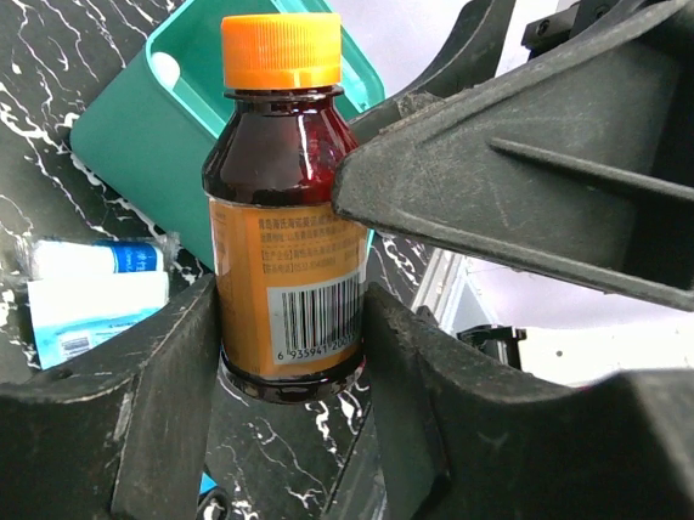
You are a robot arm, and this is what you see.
Operator: Is the orange-capped bottle to the left or right of the teal-green divided plastic tray at pixel (145,136) in the image?
Robot: Right
Operator: hey, quick one: if someone slid the orange-capped bottle over to the teal-green divided plastic tray at pixel (145,136), would it be getting closer to the camera or farther from it?
Robot: Farther
Operator: With the orange-capped bottle as the fixed target, is the teal-green divided plastic tray at pixel (145,136) moved down or up in the image?
Robot: Down
